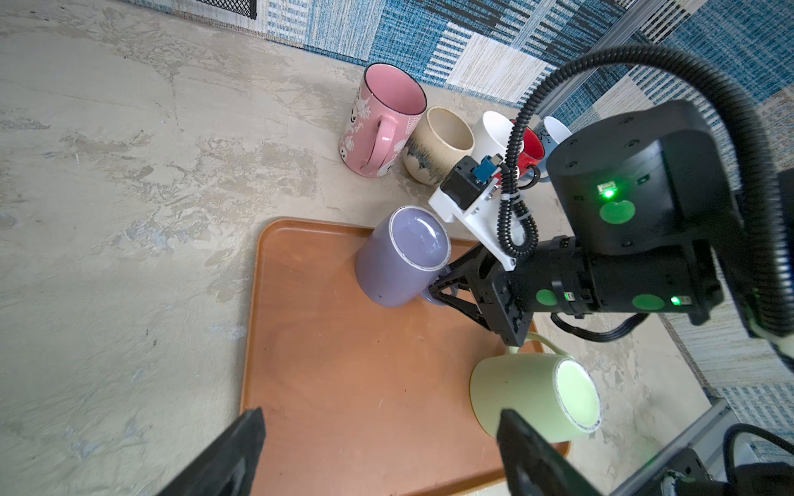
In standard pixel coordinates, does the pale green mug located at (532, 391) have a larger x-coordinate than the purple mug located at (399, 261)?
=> yes
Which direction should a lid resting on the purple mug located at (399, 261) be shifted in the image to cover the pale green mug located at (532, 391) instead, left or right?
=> right
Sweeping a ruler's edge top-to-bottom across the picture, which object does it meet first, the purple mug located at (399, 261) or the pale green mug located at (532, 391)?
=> the purple mug
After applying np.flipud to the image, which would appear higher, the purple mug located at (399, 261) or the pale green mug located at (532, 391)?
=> the pale green mug
